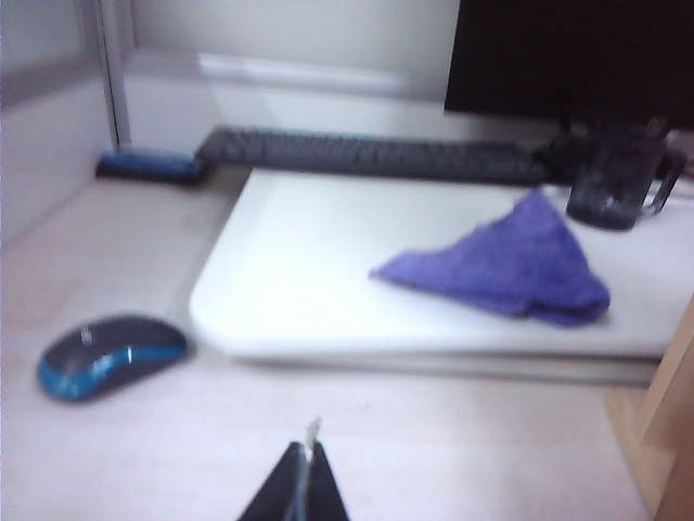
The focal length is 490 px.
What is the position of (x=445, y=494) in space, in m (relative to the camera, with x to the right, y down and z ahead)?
(0.054, 0.141, 0.300)

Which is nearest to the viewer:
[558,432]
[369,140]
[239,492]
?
[239,492]

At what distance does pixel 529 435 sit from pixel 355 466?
0.128m

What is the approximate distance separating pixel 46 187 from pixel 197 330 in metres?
0.345

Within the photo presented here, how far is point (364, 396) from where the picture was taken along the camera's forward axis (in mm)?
363

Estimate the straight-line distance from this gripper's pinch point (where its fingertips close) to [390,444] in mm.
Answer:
250

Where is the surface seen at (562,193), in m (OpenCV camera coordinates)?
(0.260, -0.086, 0.623)

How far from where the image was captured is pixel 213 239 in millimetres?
557

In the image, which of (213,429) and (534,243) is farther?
(534,243)

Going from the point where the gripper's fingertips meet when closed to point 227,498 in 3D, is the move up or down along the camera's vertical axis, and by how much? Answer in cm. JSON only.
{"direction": "down", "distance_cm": 9.7}

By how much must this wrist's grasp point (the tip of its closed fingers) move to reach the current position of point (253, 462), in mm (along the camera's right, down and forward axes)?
(-54, 86, 210)

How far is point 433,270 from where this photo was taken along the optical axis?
14.91 inches

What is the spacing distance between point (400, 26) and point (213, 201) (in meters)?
0.361

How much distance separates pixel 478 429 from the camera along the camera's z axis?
348 millimetres

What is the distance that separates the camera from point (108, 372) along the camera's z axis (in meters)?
0.326

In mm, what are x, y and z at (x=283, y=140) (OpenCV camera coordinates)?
(-98, -164, 667)

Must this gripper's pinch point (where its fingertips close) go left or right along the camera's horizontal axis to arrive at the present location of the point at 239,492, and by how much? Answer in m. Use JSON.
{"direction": "left", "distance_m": 0.059}

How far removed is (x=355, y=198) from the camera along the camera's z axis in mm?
559

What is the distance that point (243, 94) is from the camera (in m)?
0.712

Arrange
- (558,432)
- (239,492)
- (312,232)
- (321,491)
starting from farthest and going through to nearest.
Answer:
1. (312,232)
2. (558,432)
3. (239,492)
4. (321,491)

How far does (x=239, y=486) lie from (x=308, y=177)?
0.391m

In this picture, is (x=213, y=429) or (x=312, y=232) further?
(x=312, y=232)

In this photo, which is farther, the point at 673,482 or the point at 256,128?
the point at 256,128

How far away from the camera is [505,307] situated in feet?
1.191

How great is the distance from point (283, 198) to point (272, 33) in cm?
30.6

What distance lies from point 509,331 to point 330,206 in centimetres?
24.6

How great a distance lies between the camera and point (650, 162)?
1.657 ft
